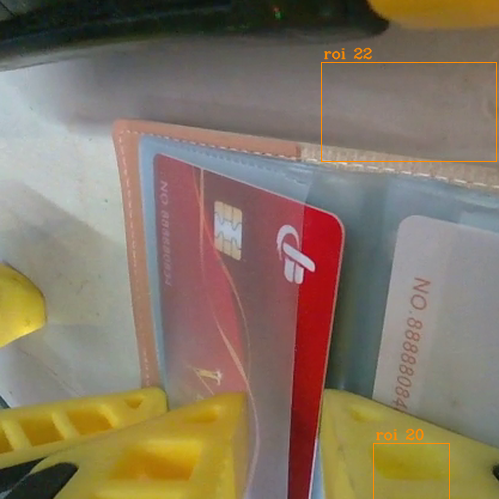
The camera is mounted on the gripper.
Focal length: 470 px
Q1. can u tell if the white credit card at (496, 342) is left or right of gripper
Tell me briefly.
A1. Right, judging by the image.

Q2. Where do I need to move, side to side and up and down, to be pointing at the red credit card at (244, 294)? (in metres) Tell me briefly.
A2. Just 0.009 meters to the left and 0.016 meters up.

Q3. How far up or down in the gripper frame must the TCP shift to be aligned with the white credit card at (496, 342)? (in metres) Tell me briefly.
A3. Move 0.025 meters up.

